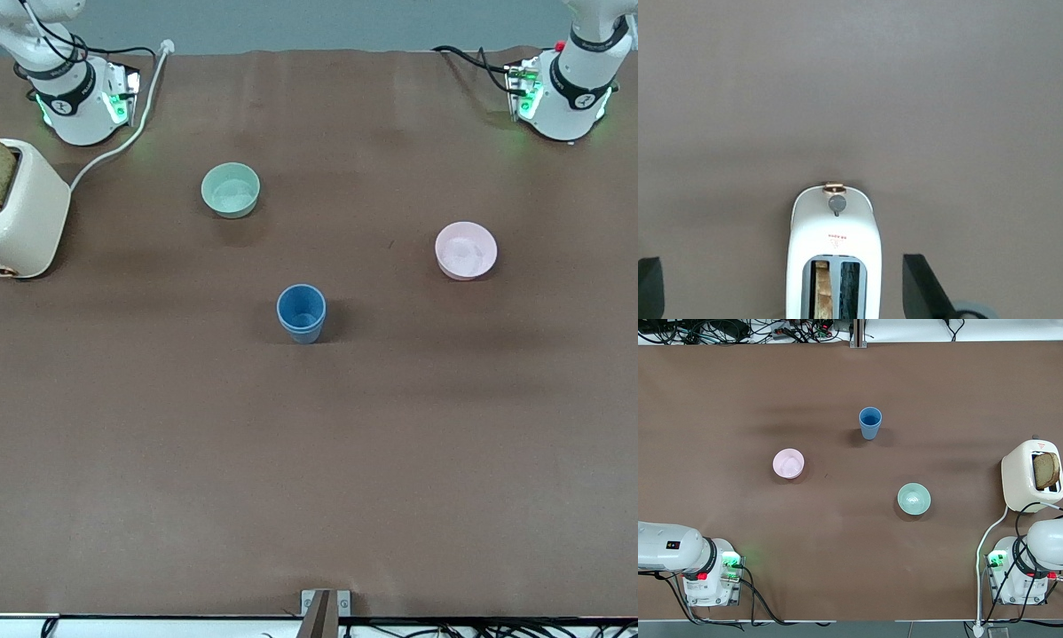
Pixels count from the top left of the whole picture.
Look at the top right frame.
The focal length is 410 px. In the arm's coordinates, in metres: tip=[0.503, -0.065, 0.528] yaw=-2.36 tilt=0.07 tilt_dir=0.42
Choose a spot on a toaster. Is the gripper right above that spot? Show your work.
Toaster: pixel (834, 282)
Spot straight below the gripper: (821, 121)
Offset right in the picture ≈ 0.021 m
Offset up in the picture ≈ -0.209 m
Picture right, in the arm's axes = (cos(yaw), sin(yaw)) = (cos(-2.36), sin(-2.36)) = (-0.710, -0.704)
Picture up, in the arm's axes = (-sin(yaw), cos(yaw)) = (0.704, -0.710)
Move = offset right * picture right + offset up * picture up = 0.021 * (-0.710, -0.704) + (-0.209) * (0.704, -0.710) = (-0.162, 0.134) m
New position = tip + move = (0.503, -0.065) + (-0.162, 0.134) = (0.341, 0.069) m
Distance to move = sqrt((-0.162)^2 + 0.134^2) = 0.210 m
Lined up (within 0.02 m)? 0.210 >= 0.02, so no
